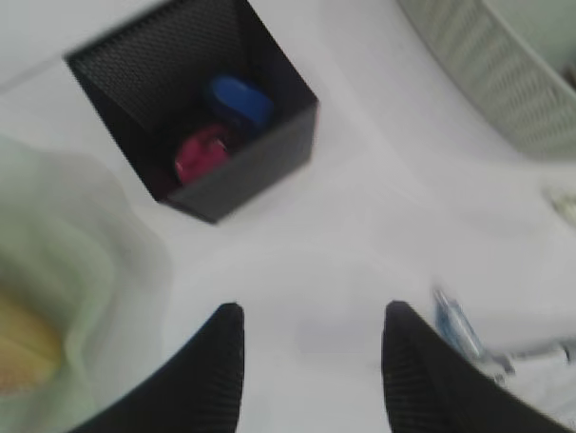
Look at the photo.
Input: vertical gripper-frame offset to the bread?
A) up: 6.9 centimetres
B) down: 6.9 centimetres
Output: B)
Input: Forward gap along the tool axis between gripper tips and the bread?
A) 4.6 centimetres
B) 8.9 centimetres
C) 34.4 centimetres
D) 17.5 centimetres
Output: B)
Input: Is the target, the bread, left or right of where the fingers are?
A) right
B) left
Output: B)
